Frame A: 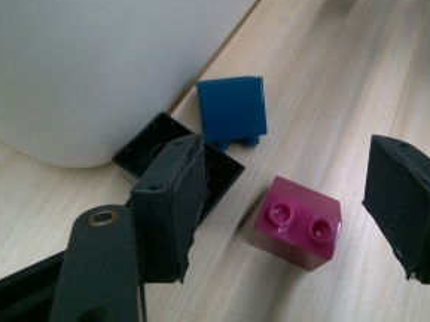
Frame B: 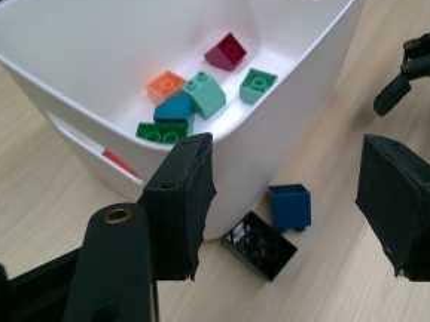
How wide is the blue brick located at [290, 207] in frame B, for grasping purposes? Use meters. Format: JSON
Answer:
{"value_m": 0.032}
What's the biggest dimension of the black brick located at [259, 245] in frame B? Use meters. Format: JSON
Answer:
{"value_m": 0.047}
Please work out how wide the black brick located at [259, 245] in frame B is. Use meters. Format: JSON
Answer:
{"value_m": 0.033}
